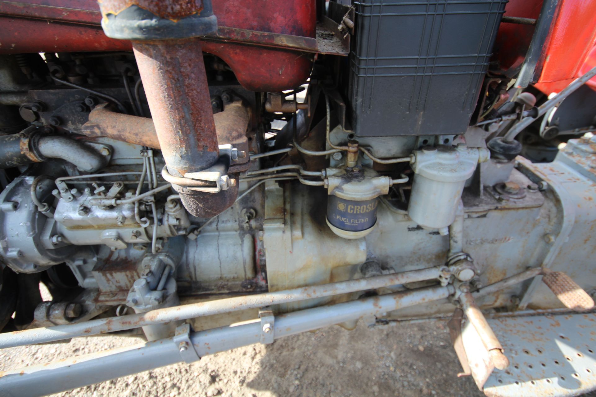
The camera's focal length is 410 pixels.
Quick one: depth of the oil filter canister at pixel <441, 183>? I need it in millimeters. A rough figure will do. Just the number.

638

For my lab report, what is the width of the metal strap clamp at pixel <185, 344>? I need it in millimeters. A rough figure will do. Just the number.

27

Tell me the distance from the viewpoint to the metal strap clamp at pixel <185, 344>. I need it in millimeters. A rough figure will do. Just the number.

694

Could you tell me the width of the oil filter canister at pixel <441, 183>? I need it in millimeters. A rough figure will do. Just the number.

87

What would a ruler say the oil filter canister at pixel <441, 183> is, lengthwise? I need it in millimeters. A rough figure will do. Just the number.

143

